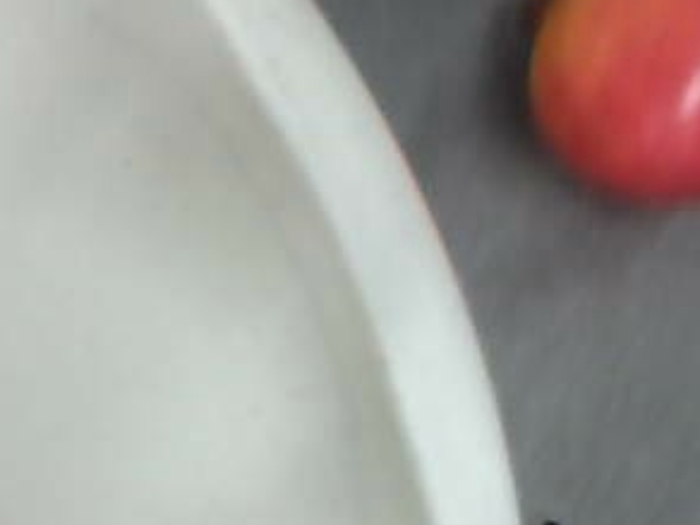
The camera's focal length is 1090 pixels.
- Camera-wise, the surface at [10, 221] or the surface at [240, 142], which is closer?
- the surface at [240, 142]
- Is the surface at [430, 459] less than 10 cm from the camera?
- yes
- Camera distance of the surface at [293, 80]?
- 8.6 cm
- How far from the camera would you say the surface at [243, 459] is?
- 15.7 cm
